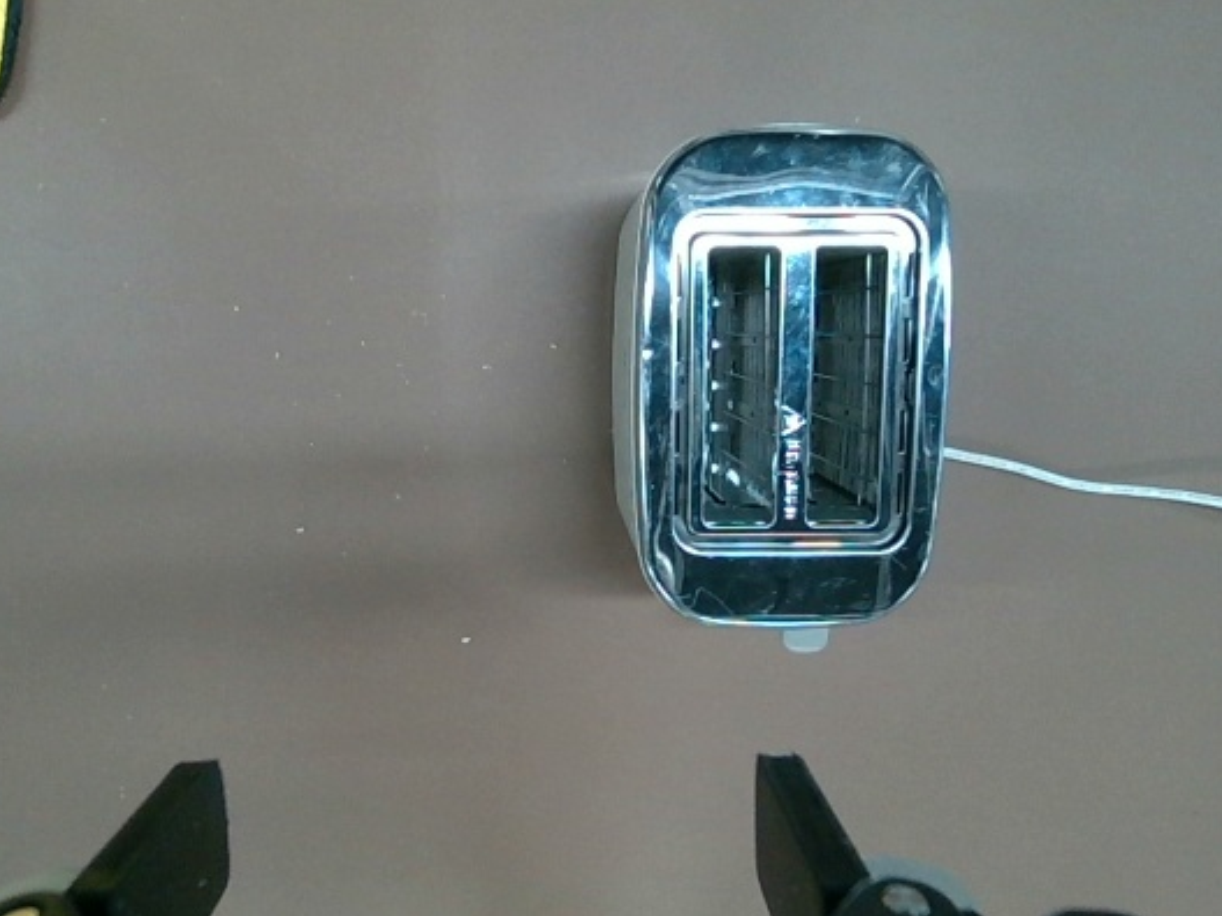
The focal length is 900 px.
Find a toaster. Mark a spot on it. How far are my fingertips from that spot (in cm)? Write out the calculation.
Where the fingertips would meet: at (491, 773), depth ~ 16.4 cm
Toaster: at (784, 263), depth ~ 43.4 cm
Forward = object depth - fingertip depth = 43.4 - 16.4 = 27.0 cm
Right of the fingertips ~ 12.4 cm
Down from the fingertips ~ -14.9 cm
Total distance = sqrt(forward**2 + right**2 + down**2) = sqrt(27.0**2 + 12.4**2 + (-14.9)**2) = 33.2 cm
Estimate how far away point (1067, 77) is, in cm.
59.0
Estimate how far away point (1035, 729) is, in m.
0.646
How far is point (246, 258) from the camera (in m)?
0.609
